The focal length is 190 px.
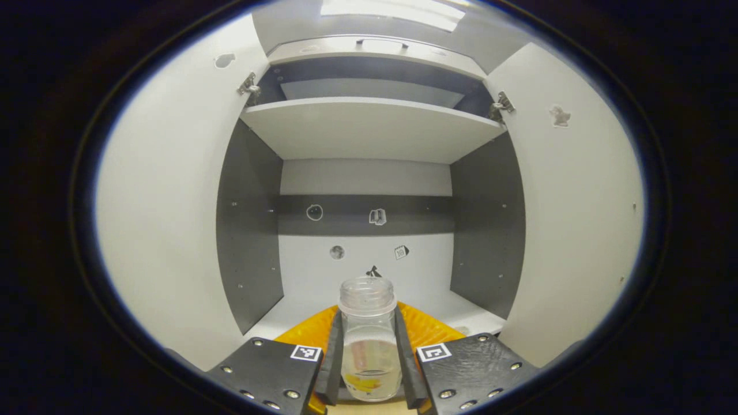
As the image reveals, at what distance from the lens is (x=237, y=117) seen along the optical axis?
201 millimetres

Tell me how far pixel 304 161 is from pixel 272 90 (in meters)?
0.262

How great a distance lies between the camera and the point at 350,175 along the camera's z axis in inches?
20.34

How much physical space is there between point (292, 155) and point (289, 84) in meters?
0.232

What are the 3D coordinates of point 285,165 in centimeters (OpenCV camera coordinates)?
(-25.0, -15.5, 50.0)

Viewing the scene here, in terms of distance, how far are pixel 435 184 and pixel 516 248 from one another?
0.339 m

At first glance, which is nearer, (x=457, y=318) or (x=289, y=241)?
(x=457, y=318)

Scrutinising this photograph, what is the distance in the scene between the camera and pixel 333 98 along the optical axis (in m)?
0.251

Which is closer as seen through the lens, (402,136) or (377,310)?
(377,310)

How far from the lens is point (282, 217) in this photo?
484mm

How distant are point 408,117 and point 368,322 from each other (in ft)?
1.134

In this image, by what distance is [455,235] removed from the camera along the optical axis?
0.516 m

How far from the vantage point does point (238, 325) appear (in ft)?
0.672

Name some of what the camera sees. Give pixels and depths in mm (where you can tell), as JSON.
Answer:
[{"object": "cabinet", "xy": [369, 132], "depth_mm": 360}, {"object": "clear plastic bottle", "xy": [369, 346]}]

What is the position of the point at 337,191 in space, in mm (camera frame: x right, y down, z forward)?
(-89, -60, 509)

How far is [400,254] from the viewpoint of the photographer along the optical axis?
0.517 m

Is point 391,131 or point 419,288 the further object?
point 419,288

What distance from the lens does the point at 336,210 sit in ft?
1.656
